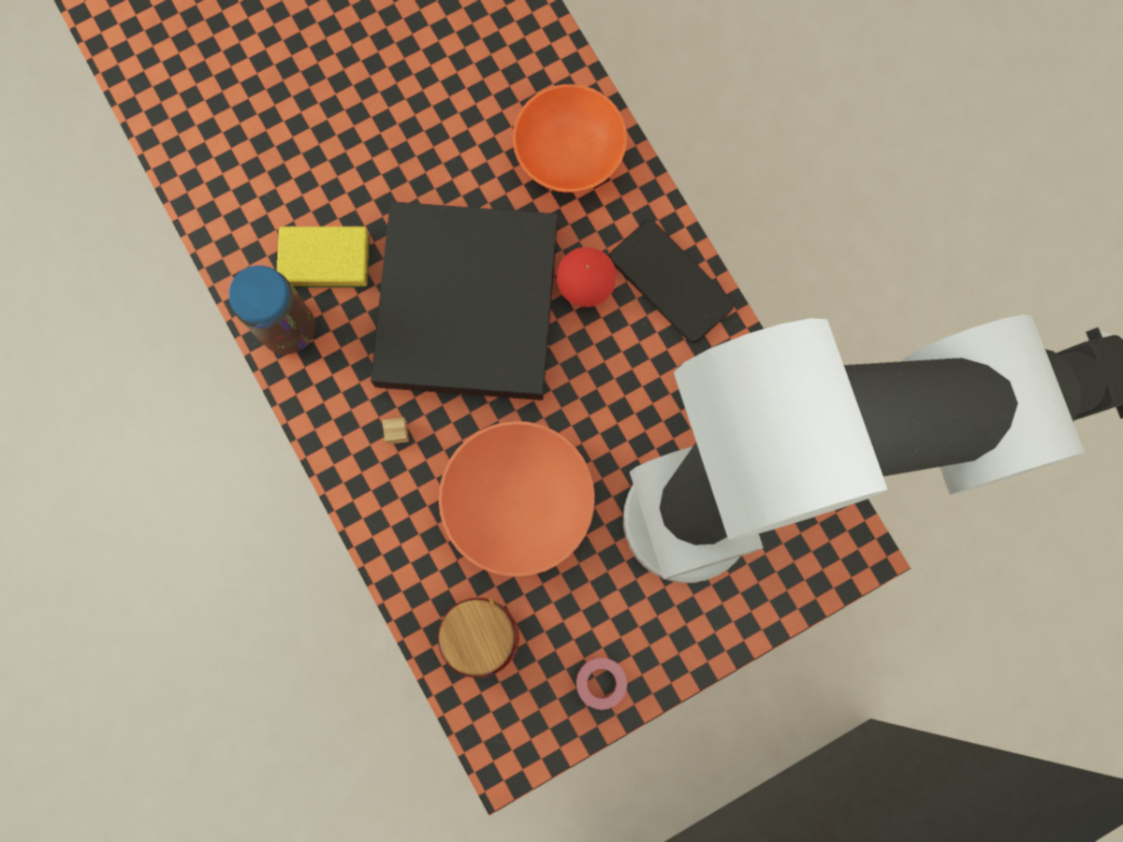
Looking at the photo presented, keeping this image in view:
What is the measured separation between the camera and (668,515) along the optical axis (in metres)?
1.178

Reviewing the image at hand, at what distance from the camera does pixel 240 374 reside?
85.04 inches

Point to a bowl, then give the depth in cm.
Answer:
(517,499), 138.1 cm

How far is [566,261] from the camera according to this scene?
138.1 centimetres

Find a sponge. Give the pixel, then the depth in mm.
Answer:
[324,256], 1408 mm

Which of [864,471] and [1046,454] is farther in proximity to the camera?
[1046,454]

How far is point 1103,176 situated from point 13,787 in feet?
7.138

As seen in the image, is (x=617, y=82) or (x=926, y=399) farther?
(x=617, y=82)

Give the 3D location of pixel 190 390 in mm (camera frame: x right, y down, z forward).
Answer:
(-652, -53, 2155)

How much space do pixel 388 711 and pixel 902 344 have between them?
1095 mm

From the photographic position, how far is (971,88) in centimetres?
226.0

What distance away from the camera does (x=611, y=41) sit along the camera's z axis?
227.5 centimetres

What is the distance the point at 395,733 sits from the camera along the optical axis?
2.051 meters

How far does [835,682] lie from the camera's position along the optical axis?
2067mm

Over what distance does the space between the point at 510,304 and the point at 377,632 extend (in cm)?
88.6

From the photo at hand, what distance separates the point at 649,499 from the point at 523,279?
311 millimetres

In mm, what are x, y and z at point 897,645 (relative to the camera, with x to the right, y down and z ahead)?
(570, 380, 2079)

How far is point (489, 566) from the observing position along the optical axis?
4.370 ft

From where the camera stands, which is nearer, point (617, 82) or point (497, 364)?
point (497, 364)
